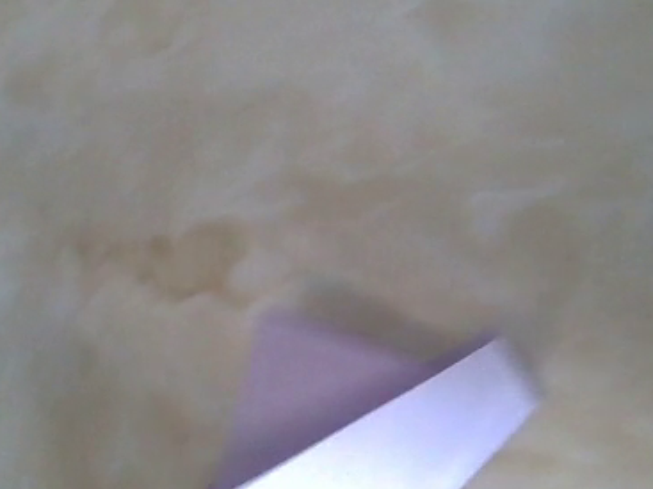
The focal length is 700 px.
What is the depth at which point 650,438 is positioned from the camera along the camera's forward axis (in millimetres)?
157

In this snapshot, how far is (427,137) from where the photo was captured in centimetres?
19.3

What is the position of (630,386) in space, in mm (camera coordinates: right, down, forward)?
(70, 33, 161)

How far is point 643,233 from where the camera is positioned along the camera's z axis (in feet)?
0.539

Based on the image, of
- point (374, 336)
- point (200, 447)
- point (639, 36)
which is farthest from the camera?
point (200, 447)

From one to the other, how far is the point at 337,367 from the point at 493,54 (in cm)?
9.4

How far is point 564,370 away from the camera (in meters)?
0.168

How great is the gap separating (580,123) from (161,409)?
0.498ft

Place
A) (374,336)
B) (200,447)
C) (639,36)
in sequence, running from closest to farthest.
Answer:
(639,36), (374,336), (200,447)

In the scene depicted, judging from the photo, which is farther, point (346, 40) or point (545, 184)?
point (346, 40)

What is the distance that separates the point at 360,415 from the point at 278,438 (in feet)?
0.094

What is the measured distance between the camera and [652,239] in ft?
0.535

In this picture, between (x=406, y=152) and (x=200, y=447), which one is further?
(x=200, y=447)

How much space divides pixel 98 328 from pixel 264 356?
0.229 ft

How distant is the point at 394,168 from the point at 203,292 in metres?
0.073

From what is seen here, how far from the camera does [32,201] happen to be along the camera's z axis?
267mm

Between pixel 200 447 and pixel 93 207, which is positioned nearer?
pixel 200 447

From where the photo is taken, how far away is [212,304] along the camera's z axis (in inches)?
8.67

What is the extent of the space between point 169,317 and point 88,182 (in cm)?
6.3

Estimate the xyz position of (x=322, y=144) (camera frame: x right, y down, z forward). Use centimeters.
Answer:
(-0.1, -2.9, 20.8)

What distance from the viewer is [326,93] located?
21.0cm

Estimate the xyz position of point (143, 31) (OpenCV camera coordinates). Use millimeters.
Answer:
(-64, -74, 249)

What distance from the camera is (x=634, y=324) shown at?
0.533 ft
